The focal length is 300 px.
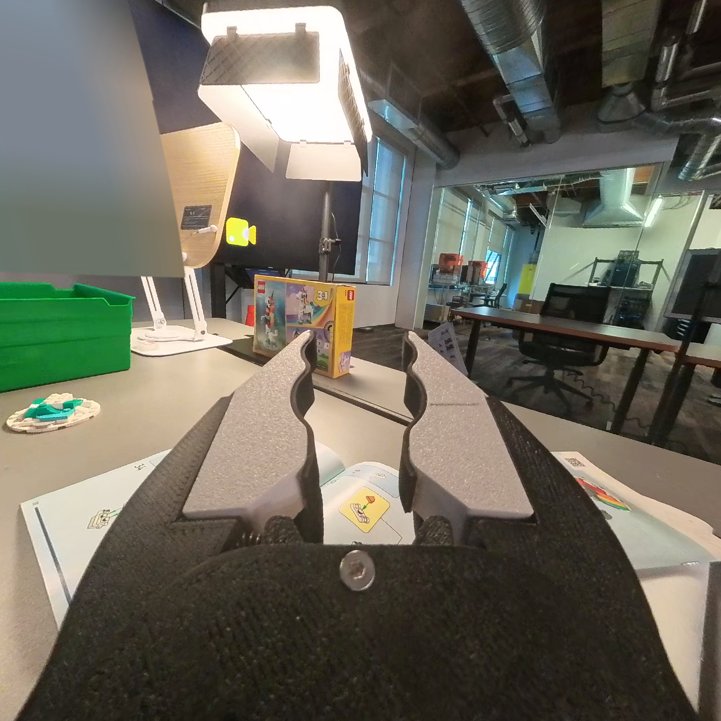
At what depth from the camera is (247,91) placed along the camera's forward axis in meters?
0.466

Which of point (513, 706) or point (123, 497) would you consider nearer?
point (513, 706)

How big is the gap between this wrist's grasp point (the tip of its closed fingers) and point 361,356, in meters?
3.308

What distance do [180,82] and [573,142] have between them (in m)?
4.547

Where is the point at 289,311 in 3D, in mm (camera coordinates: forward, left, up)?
(497, 117, 81)

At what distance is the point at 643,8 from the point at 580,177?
2751mm

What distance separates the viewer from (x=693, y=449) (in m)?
2.022

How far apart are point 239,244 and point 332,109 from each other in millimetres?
1341

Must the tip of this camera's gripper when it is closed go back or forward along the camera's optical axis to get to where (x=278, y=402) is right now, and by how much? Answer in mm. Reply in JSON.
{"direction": "back", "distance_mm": 62}

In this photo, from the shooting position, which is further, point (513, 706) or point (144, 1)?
point (144, 1)

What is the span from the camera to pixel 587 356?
2.332 meters

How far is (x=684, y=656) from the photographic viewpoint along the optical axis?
13.9 centimetres

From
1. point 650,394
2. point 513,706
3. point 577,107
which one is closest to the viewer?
point 513,706

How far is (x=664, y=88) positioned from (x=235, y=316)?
4412 millimetres

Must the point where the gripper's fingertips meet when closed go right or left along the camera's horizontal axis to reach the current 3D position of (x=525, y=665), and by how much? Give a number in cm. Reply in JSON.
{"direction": "right", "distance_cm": 2.2}

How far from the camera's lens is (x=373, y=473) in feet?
0.728

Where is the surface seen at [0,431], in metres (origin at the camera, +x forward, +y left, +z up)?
(0.265, 0.316, -0.062)

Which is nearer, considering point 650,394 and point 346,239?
point 346,239

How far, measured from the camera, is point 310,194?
77.47 inches

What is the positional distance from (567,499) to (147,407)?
385 millimetres

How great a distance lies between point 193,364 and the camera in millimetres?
477

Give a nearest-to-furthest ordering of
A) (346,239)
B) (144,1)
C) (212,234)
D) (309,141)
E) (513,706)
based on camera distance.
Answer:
(513,706) → (212,234) → (309,141) → (144,1) → (346,239)

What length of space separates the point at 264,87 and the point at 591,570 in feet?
2.076

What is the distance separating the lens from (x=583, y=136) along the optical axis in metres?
3.743

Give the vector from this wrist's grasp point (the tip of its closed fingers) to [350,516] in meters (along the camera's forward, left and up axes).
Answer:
(0.029, 0.005, -0.108)

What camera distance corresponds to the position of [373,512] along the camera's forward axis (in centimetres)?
18.7

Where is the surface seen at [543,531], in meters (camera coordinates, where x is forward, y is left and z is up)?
(0.059, -0.036, -0.033)
